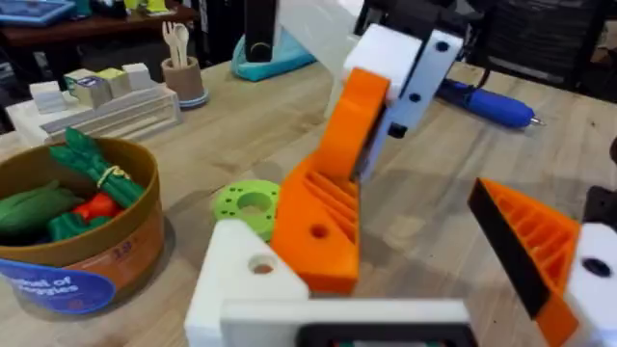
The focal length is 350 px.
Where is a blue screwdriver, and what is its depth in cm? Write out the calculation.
Position in the image: (494, 106)
Edge pixels: (486, 118), (495, 94)
Apparent size = sqrt((495 - 486)^2 + (118 - 94)^2) = 26 px
Real size ≈ 4.4 cm
Depth = focal length * real size / apparent size = 350 * 4.4 / 26 = 59.2 cm
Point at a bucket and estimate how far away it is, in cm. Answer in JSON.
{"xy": [75, 274], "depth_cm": 25.5}
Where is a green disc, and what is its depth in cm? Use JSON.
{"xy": [247, 199], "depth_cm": 40.7}
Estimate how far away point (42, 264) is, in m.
0.24
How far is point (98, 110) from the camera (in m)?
0.47
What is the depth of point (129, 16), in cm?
135.2
